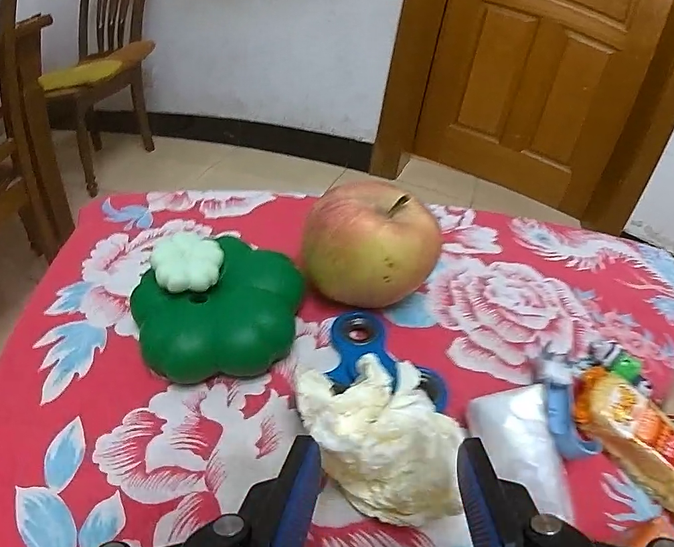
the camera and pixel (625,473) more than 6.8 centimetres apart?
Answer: Yes
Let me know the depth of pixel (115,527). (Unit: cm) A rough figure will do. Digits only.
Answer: 13
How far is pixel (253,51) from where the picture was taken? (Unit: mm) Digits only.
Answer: 1401
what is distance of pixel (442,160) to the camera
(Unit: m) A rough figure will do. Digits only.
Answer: 1.68
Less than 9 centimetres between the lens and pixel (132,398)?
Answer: No
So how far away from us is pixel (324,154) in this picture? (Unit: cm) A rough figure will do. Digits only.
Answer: 158
